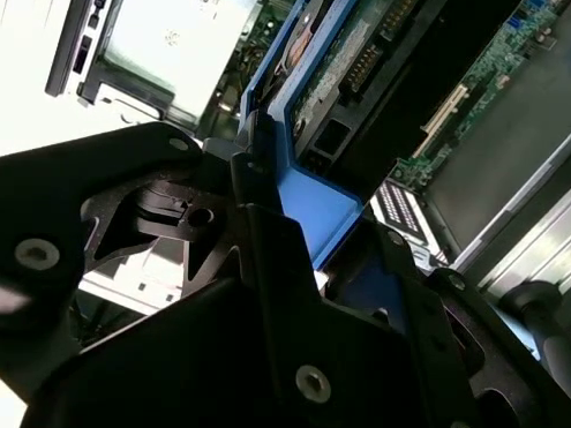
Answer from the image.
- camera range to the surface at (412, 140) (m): 0.124
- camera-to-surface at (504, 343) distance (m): 0.107
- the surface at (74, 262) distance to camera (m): 0.069
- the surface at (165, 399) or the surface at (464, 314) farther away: surface at (464, 314)
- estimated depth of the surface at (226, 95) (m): 0.423
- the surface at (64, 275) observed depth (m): 0.066
